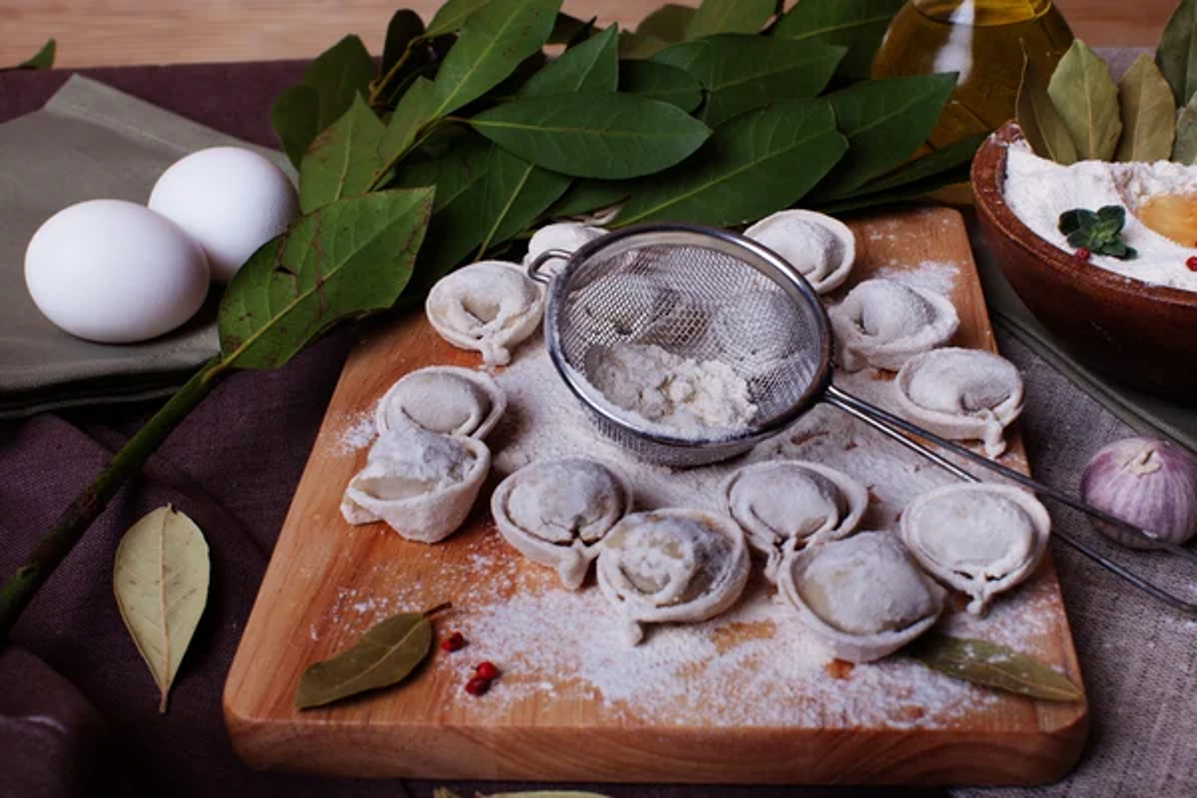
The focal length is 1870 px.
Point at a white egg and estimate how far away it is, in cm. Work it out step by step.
Position in the image: (114, 272)
Edges: (26, 258), (206, 286)
Size in pixels = √((206 − 26)² + (286 − 258)²) = 182 px
Real size ≈ 5.6 cm
Depth = focal length × real size ÷ size in pixels = 1870 × 5.6 ÷ 182 = 57.5 cm
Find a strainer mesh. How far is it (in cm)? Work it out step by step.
Position in the image: (691, 328)
Edges: (555, 280), (820, 370)
Size in pixels = √((820 − 555)² + (370 − 280)²) = 280 px
Real size ≈ 8.4 cm
Depth = focal length × real size ÷ size in pixels = 1870 × 8.4 ÷ 280 = 56.1 cm
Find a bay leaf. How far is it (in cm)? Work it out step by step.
Position in the image: (593, 134)
Edges: (469, 122), (705, 140)
Size in pixels = √((705 − 469)² + (140 − 122)²) = 237 px
Real size ≈ 7.6 cm
Depth = focal length × real size ÷ size in pixels = 1870 × 7.6 ÷ 237 = 60.0 cm
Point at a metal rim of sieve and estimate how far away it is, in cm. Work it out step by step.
Position in the image: (699, 242)
Edges: (531, 278), (830, 362)
Size in pixels = √((830 − 531)² + (362 − 278)²) = 311 px
Real size ≈ 9.2 cm
Depth = focal length × real size ÷ size in pixels = 1870 × 9.2 ÷ 311 = 55.3 cm
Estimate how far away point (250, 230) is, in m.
0.60
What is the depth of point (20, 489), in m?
0.55
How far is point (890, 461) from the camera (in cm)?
53.1
